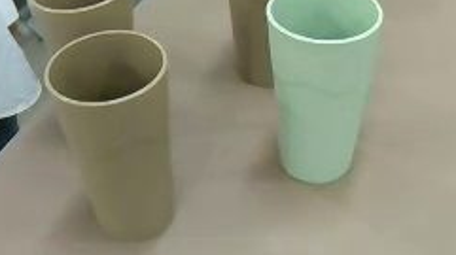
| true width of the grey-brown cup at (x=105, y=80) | 73 mm |
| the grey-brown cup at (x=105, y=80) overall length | 169 mm |
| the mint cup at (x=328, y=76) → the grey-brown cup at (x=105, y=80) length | 171 mm |
